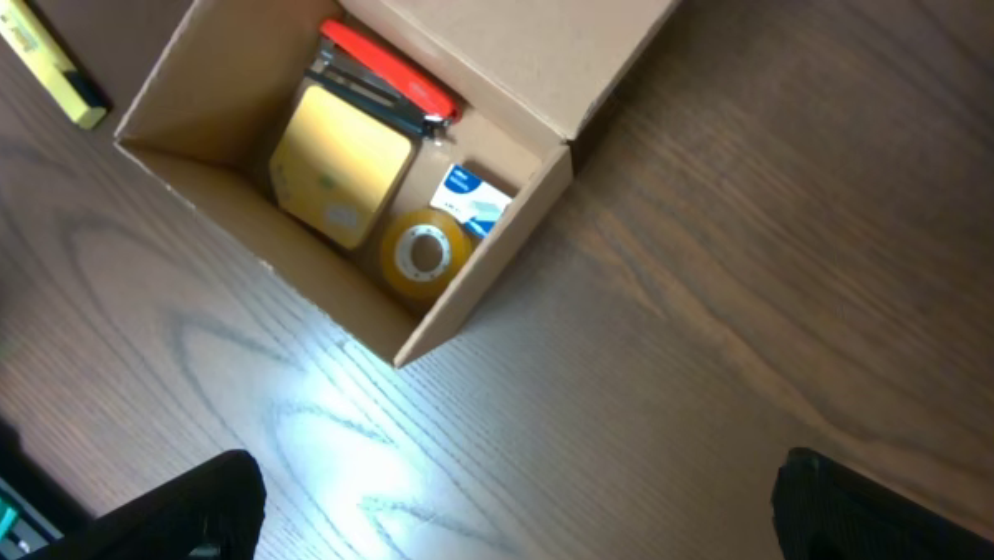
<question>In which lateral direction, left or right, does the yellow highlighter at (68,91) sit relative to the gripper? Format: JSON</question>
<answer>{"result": "left"}</answer>
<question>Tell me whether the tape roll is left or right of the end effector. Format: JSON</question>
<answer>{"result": "left"}</answer>
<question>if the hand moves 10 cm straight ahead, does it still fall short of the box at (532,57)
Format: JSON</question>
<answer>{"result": true}</answer>
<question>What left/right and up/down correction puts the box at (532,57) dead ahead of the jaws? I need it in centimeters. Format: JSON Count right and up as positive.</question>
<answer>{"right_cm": 0.9, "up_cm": 6.9}</answer>
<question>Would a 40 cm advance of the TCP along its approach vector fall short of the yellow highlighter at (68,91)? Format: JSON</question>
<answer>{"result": false}</answer>
